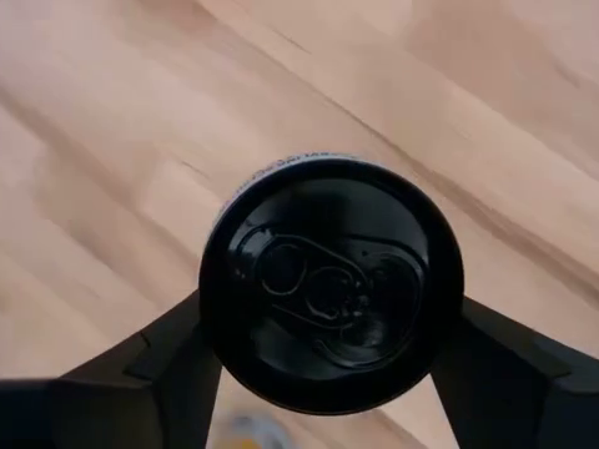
Operator: How far apart, point to point, are point column 308, row 46 and point column 270, row 192, in m? A rough figure will do. Answer in JSON.
Robot: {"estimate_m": 0.19}
Operator: So how far is point column 310, row 419 from point column 204, row 202, in m? A rough figure will do. Answer in JSON.
Robot: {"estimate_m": 0.16}
Operator: Point column 308, row 46 nearer to the lens than point column 270, row 192? Answer in JSON.
Robot: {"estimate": false}
Operator: Which is the more faraway one, point column 196, row 326 or point column 559, row 288? Answer in JSON.
Robot: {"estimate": "point column 559, row 288"}
Operator: What's the camera's distance to point column 310, row 419, in m? A rough figure will do. Answer in JSON.
Robot: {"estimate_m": 0.27}
Operator: Tell me how far into the scene point column 538, row 191 sits, measured from the camera. Give it in m. A rough figure will do. Answer in JSON.
Robot: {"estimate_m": 0.23}
Operator: Report the depth value at point column 204, row 202. Give it in m. A rough figure will do. Answer in JSON.
Robot: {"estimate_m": 0.26}
Operator: Let me check the distance from point column 538, row 191 to point column 559, row 288. Give it in m. A rough figure will do. Answer in JSON.
Robot: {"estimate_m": 0.06}
